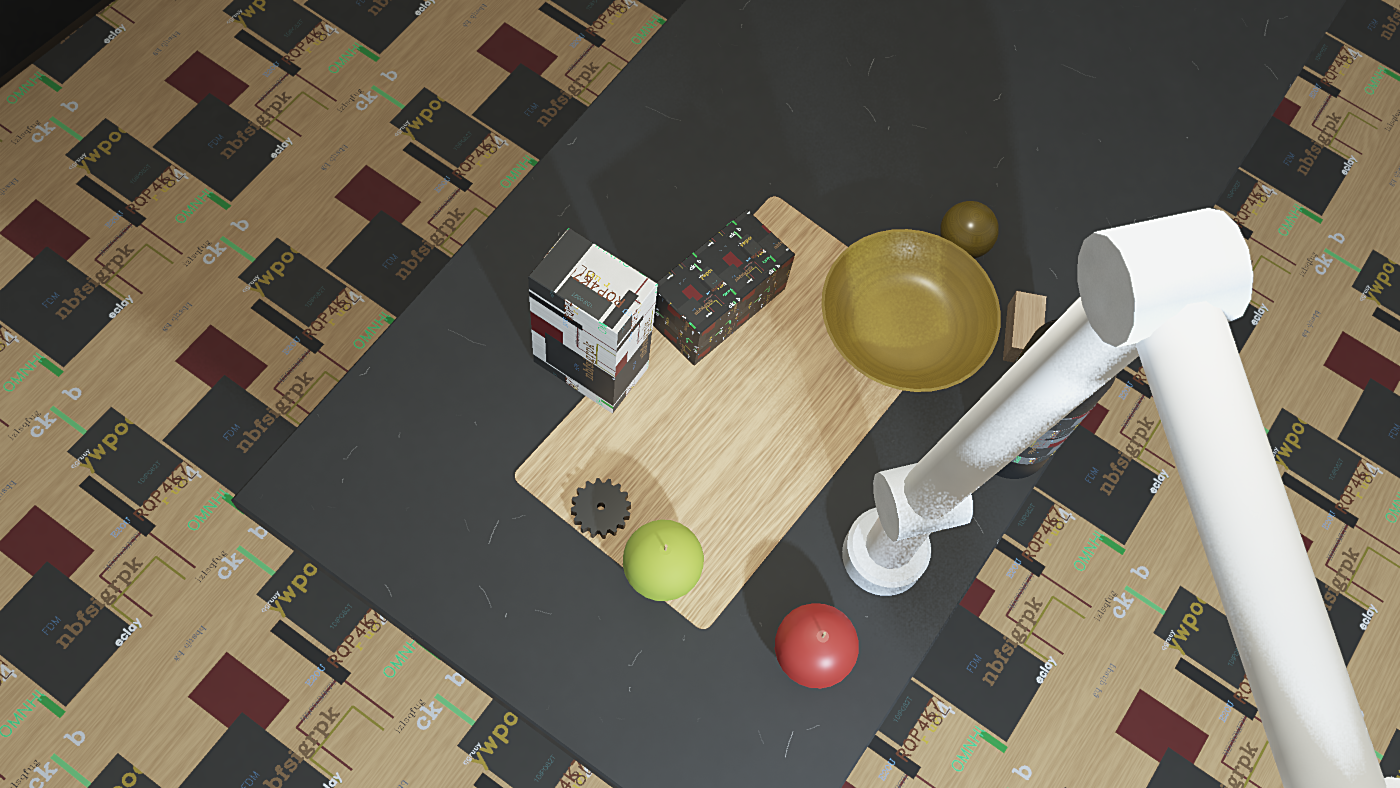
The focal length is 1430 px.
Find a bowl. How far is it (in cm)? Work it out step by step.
Pixel: (911, 310)
Edge pixels: (824, 285), (998, 335)
Apparent span = √((998 − 824)² + (335 − 285)²) = 181 px
Physical span ≈ 17.1 cm
Depth = focal length × physical span / apparent span = 1430 × 17.1 / 181 = 135.1 cm
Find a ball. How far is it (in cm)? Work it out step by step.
Pixel: (970, 227)
Edge pixels: (948, 211), (995, 241)
Apparent span = √((995 − 948)² + (241 − 211)²) = 56 px
Physical span ≈ 5.4 cm
Depth = focal length × physical span / apparent span = 1430 × 5.4 / 56 = 137.9 cm
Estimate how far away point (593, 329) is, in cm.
118.7
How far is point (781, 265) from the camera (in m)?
1.317
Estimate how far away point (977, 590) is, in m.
1.939
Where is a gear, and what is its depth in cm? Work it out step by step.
Pixel: (596, 516)
Edge pixels: (573, 506), (627, 510)
Apparent span = √((627 − 573)² + (510 − 506)²) = 54 px
Physical span ≈ 4.8 cm
Depth = focal length × physical span / apparent span = 1430 × 4.8 / 54 = 127.1 cm
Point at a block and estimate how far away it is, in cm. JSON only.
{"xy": [1022, 322], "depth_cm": 136.2}
